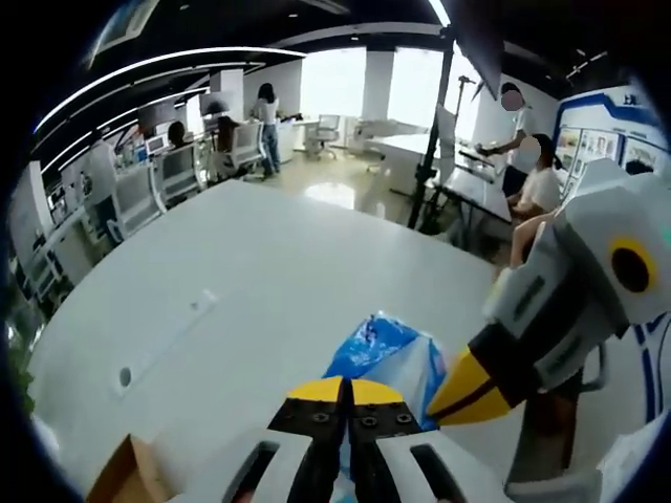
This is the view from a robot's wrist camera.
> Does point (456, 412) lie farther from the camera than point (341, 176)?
No
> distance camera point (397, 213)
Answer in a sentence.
The depth is 226.3 centimetres.
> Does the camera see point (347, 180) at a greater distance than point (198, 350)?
Yes
